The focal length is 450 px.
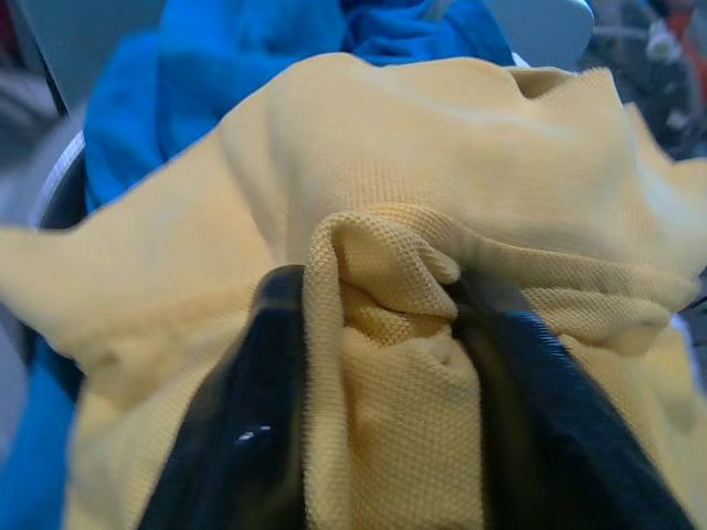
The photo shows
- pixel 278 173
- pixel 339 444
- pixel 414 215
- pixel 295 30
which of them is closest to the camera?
pixel 339 444

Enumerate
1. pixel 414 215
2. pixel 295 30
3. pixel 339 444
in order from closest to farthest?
pixel 339 444 < pixel 414 215 < pixel 295 30

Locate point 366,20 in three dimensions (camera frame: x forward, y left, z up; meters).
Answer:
(0.216, -0.004, 0.120)

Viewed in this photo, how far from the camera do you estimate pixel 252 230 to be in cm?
12.2

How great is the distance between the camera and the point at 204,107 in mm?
164

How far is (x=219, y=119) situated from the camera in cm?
16.3

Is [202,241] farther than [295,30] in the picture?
No

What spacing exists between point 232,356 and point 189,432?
11mm

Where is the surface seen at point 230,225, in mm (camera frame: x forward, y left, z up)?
(124, 35, 11)

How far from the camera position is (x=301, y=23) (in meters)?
0.183

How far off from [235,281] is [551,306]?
75 millimetres

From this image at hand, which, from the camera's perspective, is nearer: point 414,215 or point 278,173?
point 414,215

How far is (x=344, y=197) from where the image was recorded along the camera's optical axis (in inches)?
3.40

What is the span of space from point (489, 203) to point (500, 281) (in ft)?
0.058

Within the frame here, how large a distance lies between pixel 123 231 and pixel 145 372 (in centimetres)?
4.6

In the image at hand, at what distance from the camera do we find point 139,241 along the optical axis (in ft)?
0.410

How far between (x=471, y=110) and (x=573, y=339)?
2.45 inches

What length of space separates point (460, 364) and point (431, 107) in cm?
6.7

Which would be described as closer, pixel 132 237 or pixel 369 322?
pixel 369 322

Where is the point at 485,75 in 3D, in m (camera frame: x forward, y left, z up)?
(0.132, -0.038, 0.056)

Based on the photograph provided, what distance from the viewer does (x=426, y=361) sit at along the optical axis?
0.070 m

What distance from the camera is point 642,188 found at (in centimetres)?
11.9

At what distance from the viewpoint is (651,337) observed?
0.108 meters
